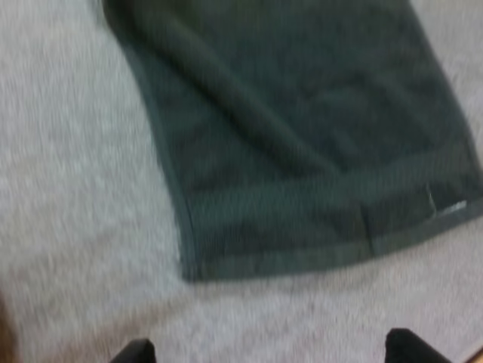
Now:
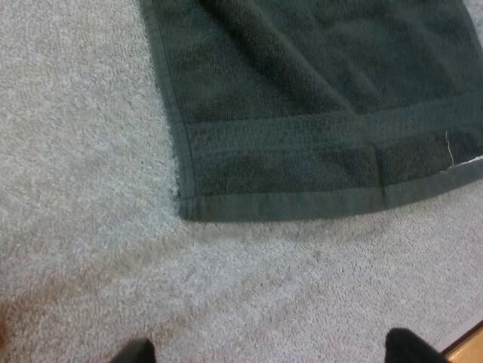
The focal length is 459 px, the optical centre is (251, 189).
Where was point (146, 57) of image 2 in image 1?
[148, 138]
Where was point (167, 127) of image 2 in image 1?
[169, 199]
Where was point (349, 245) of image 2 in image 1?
[341, 295]
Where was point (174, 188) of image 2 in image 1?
[177, 254]
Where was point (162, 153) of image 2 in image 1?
[165, 223]
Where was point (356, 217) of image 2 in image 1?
[346, 268]
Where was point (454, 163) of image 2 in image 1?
[436, 212]
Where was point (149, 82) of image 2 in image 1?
[151, 160]
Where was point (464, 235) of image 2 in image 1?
[450, 278]
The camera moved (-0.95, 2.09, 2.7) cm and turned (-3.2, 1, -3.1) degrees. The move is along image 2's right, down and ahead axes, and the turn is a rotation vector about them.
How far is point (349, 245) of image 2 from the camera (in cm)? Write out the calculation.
In image 1: (341, 295)
Lens distortion: small
Corrected for the turn = (341, 295) rotated by (3.2, -1, 3.1) degrees = (327, 272)
Disparity in y = 272 − 245 = 27 px
Pixels from centre = 272 − 189 = 83 px
Depth = (focal length × move down − pixels from centre × move ahead) / disparity = (459 × 2.09 − 83 × 2.7) / 27 = (959.31 − 224.1) / 27 = 735.21 / 27 = 27.2 cm
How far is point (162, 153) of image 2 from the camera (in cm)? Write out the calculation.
In image 1: (165, 223)
Lens distortion: small
Corrected for the turn = (165, 223) rotated by (3.2, -1, 3.1) degrees = (156, 192)
Disparity in y = 192 − 153 = 39 px
Pixels from centre = 192 − 189 = 3 px
Depth = (focal length × move down − pixels from centre × move ahead) / disparity = (459 × 2.09 − 3 × 2.7) / 39 = (959.31 − 8.1) / 39 = 951.21 / 39 = 24.4 cm
